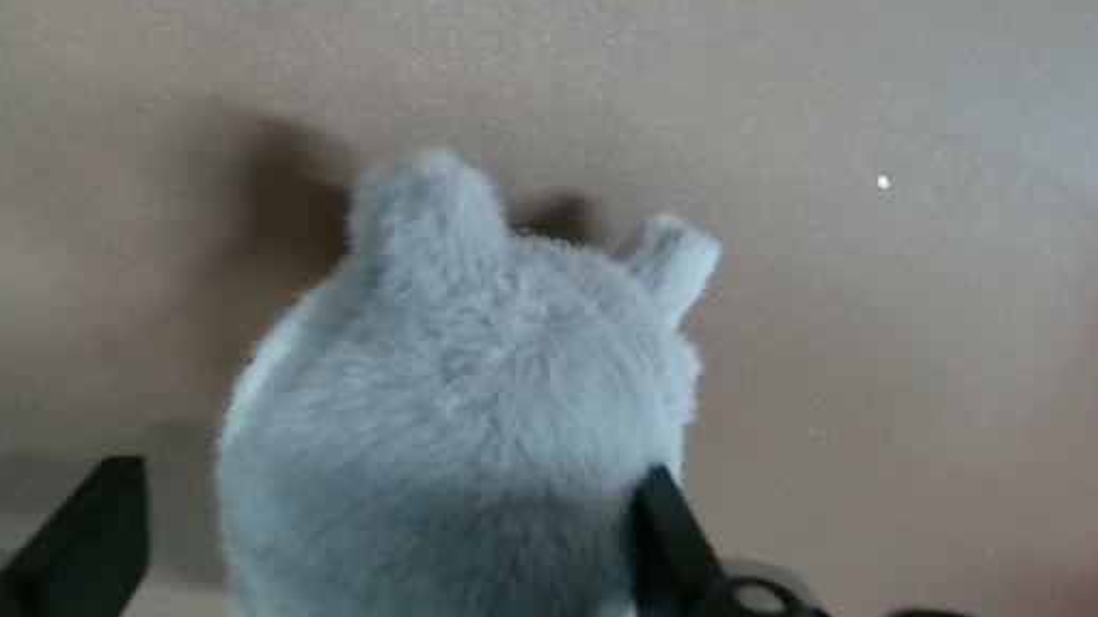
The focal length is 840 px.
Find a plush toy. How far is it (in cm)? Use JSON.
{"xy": [445, 428], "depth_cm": 12.2}
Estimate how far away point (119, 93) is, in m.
0.144
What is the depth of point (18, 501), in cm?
15.5
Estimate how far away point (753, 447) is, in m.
0.235
